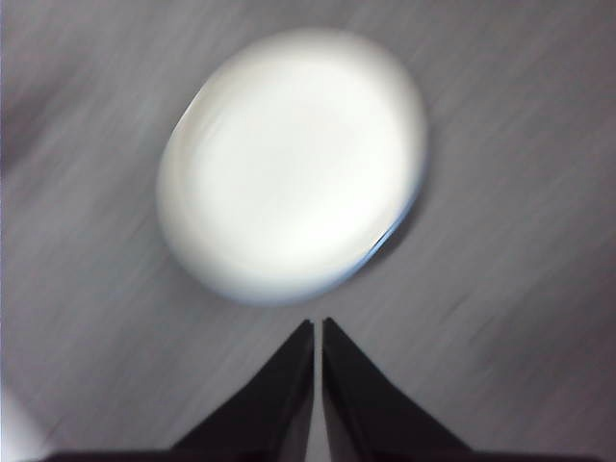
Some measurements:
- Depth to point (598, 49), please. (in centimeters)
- Around 38.9 cm.
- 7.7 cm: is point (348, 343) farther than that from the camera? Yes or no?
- Yes.
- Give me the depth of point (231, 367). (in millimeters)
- Around 336 mm.
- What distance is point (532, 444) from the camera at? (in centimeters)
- Around 28.7 cm.
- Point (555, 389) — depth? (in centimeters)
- Around 29.6 cm.
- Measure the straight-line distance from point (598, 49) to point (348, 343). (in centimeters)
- Around 42.0 cm.
